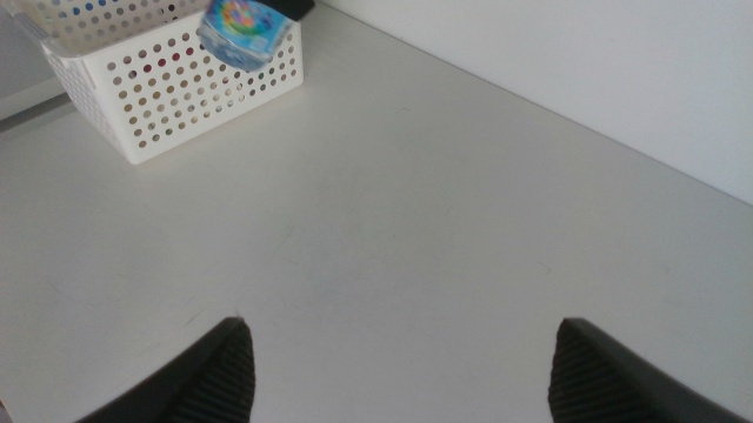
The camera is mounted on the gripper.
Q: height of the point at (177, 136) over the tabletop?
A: Approx. 0.021 m.
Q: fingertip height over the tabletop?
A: Approx. 0.295 m.
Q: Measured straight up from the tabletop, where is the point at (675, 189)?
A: Approx. 0.000 m.
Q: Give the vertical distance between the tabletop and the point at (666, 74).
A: Approx. 0.102 m.
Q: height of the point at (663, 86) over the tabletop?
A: Approx. 0.089 m.
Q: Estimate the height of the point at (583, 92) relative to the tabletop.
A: Approx. 0.046 m.
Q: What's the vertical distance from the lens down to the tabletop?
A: Approx. 0.403 m.
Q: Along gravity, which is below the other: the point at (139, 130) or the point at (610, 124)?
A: The point at (610, 124).
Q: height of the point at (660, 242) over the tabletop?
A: Approx. 0.000 m.
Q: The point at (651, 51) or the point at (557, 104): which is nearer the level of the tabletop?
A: The point at (557, 104).
